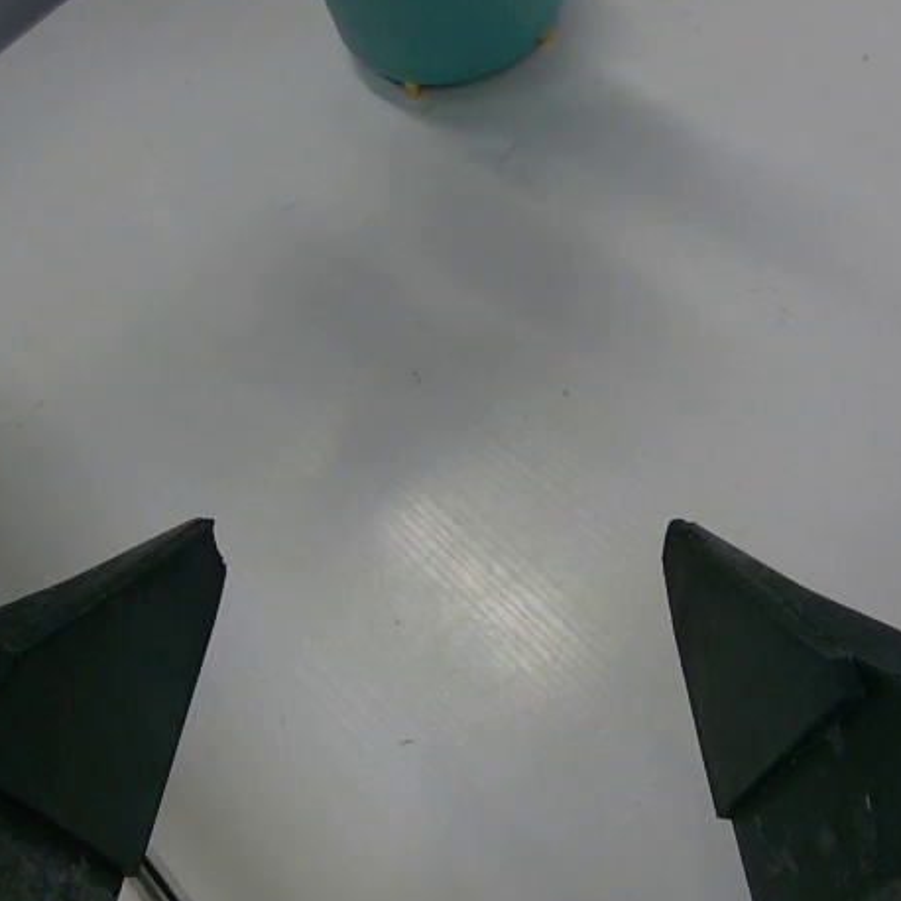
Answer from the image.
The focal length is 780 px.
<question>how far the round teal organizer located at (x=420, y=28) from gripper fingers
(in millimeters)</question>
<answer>roughly 365mm</answer>
